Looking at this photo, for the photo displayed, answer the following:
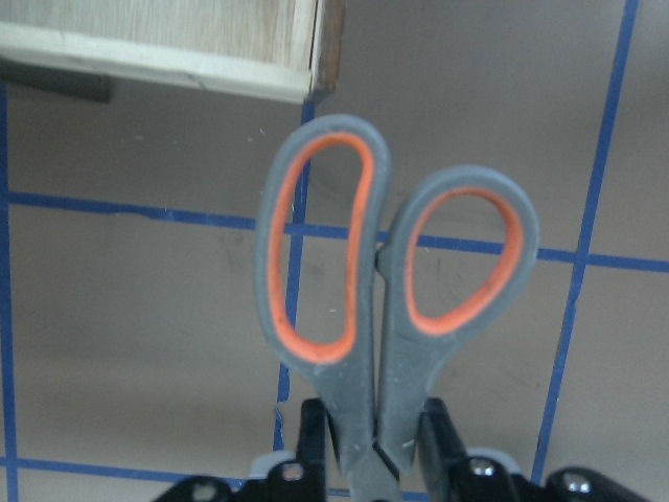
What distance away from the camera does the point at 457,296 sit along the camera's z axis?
0.41 m

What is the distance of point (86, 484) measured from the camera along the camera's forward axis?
1.447ft

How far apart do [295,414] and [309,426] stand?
307 mm

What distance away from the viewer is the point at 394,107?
1.245ft

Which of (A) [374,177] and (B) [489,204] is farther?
(B) [489,204]

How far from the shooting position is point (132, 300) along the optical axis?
40.7 centimetres

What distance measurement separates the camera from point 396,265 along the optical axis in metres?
0.14

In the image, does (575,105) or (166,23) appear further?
(575,105)

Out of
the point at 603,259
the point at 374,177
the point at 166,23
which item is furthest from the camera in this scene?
the point at 603,259

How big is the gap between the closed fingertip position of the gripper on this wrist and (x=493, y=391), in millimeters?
304

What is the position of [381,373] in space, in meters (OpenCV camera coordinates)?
(0.013, 0.035, 0.141)

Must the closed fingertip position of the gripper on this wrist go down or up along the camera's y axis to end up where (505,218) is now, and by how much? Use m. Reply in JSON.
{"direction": "up", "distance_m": 0.068}

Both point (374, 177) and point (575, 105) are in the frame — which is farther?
point (575, 105)

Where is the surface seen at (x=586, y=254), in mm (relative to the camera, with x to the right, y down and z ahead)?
(210, 1, 405)

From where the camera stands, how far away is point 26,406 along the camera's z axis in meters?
0.42

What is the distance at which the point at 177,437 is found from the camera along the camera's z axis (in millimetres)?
433

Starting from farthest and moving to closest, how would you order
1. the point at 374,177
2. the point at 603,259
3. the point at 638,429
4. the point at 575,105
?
the point at 638,429 > the point at 603,259 > the point at 575,105 > the point at 374,177

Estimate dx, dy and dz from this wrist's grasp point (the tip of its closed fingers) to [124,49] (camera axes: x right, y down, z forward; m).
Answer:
(-0.104, -0.147, 0.051)

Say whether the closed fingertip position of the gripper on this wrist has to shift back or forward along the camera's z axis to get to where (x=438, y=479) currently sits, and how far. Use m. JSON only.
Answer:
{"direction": "back", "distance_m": 0.035}

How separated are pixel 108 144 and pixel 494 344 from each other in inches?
14.14

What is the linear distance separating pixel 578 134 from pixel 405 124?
0.14m

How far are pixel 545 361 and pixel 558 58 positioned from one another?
251 mm

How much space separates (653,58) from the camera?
375mm

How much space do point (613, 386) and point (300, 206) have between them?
1.044ft

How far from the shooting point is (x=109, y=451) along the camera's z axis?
1.426 feet

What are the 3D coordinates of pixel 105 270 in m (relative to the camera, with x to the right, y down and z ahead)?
(-0.191, 0.014, 0.402)

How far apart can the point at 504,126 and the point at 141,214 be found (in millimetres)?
299
